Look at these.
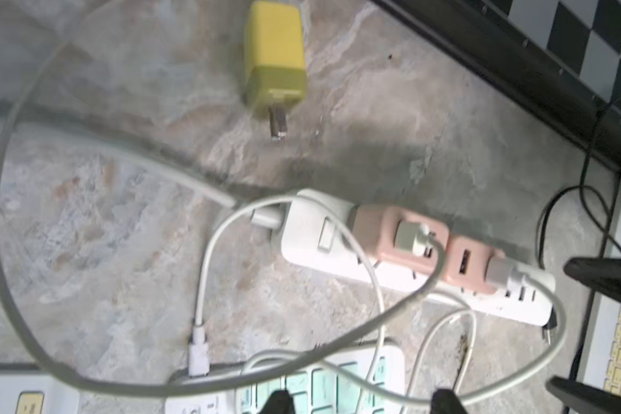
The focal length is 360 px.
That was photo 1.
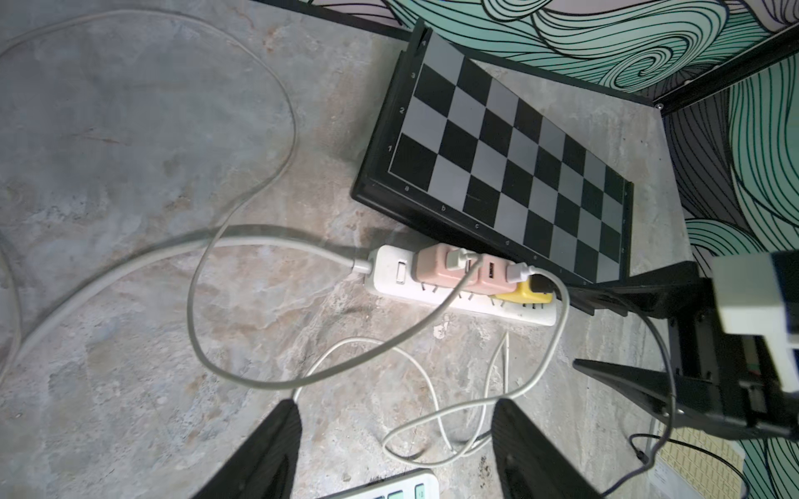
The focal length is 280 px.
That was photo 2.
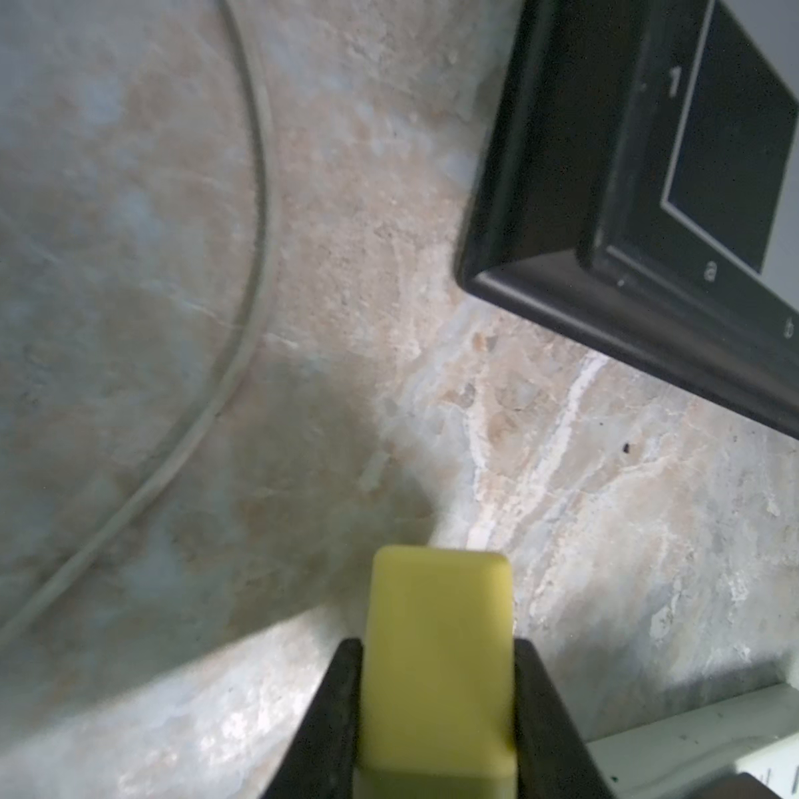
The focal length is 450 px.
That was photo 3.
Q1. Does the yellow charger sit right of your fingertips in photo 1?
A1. no

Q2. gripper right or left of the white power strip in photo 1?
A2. right

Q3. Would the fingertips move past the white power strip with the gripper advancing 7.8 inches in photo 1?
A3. yes

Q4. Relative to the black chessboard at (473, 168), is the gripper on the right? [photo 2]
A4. no

